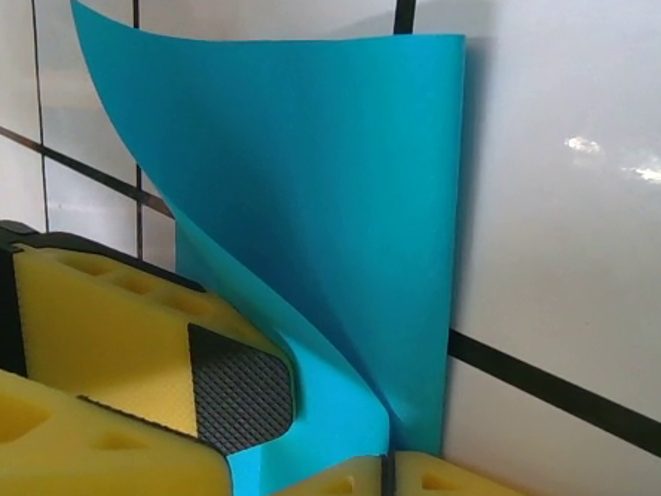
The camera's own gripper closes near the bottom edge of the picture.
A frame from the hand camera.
Input: What lateral correction lines the TCP up with the paper at 334,207? I need it in millimetres.
Output: Left 9 millimetres.
Input: remaining gripper advance to the paper at 334,207? I need it in millimetres.
Output: 21 millimetres.
